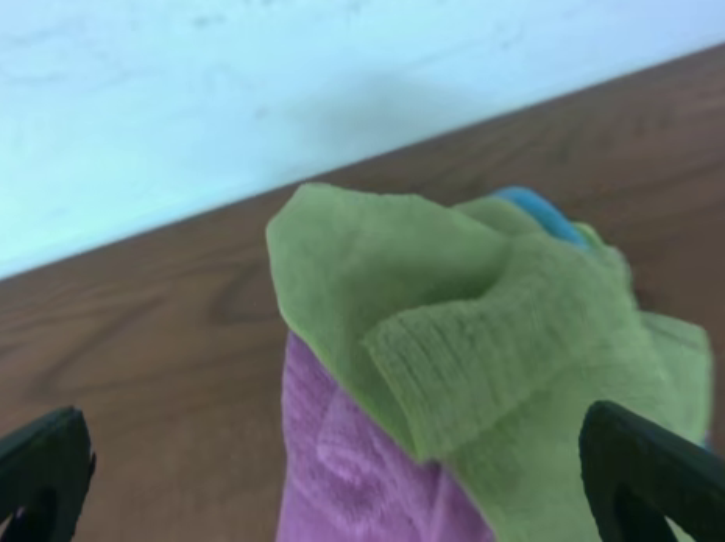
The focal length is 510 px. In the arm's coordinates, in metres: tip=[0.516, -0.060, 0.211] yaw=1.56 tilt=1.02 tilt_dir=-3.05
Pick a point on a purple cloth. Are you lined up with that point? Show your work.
Purple cloth: at (359, 497)
Spot straight below the gripper: (382, 529)
Offset right in the image ~ -0.011 m
Offset up in the image ~ 0.015 m
Image right, in the arm's axes = (cos(yaw), sin(yaw)) = (cos(1.56), sin(1.56)) = (0.011, 1.000)
Image up, in the arm's axes = (-sin(yaw), cos(yaw)) = (-1.000, 0.011)
Move = offset right * image right + offset up * image up = -0.011 * (0.011, 1.000) + 0.015 * (-1.000, 0.011) = (-0.015, -0.011) m
Target = tip + move = (0.516, -0.060) + (-0.015, -0.011) = (0.501, -0.071) m
Length of the move = sqrt((-0.015)**2 + (-0.011)**2) = 0.019 m
Lined up (within 0.02 m)? 0.019 < 0.02, so yes
